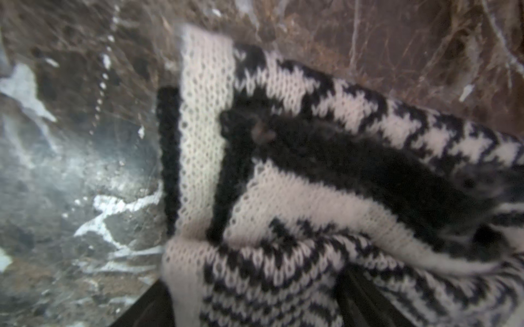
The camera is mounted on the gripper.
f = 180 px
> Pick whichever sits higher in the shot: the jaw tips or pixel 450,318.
In the shot, the jaw tips appear higher than pixel 450,318.
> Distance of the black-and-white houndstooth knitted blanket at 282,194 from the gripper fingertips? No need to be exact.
The gap is 5 centimetres.
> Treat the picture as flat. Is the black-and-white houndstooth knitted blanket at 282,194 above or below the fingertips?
In the picture, the black-and-white houndstooth knitted blanket at 282,194 is above the fingertips.
